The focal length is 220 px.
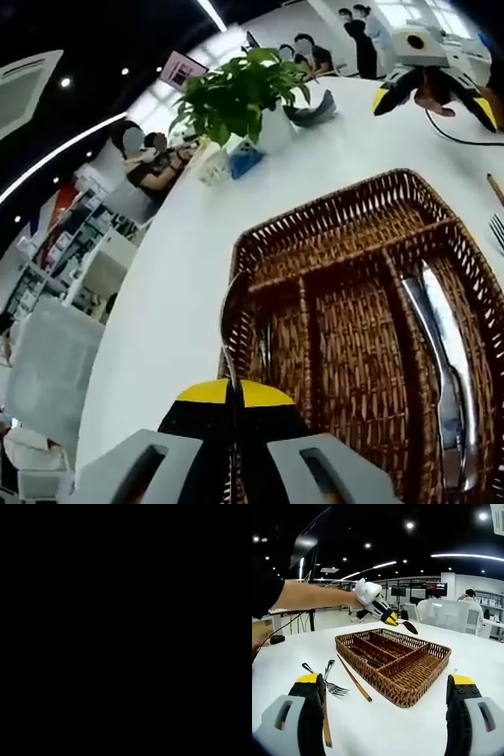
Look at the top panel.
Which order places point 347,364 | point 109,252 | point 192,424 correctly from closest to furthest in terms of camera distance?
point 192,424 < point 347,364 < point 109,252

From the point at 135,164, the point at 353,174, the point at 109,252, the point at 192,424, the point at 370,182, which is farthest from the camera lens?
the point at 109,252

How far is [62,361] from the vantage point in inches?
17.17

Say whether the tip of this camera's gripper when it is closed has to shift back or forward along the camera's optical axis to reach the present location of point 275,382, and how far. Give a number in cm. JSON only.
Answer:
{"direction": "forward", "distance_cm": 6.9}

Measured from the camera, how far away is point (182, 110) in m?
0.476

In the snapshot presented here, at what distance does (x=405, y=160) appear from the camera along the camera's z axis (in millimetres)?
275

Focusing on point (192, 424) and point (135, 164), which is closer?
point (192, 424)

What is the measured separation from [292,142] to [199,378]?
0.595m

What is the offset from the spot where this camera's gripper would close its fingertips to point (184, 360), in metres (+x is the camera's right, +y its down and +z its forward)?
(-0.087, 0.098, 0.169)

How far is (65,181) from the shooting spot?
11.174 feet

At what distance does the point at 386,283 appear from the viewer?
17.7 cm

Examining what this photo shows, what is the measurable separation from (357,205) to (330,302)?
125 millimetres

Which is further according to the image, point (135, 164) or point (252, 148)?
point (135, 164)

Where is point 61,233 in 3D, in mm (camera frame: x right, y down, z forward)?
(-3306, -423, 2809)

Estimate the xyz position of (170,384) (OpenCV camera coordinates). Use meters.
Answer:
(-0.120, 0.195, 0.272)

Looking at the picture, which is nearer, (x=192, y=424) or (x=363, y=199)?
(x=192, y=424)

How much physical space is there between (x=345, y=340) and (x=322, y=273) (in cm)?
6.6

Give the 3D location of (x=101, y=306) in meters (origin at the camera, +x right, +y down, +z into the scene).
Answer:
(-2.266, 0.790, 2.702)

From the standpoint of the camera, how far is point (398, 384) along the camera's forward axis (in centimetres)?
12.4

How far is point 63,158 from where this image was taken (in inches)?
116.95

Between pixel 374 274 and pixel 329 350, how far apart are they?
8.4 cm

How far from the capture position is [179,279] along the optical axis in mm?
446

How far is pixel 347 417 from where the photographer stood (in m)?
0.130

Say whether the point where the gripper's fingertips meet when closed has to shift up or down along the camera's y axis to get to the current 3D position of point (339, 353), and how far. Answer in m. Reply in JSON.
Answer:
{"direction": "down", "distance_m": 0.027}

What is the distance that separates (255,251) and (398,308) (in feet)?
0.649

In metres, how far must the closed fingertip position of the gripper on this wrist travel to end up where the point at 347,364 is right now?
0.111

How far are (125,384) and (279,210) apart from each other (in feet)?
1.484
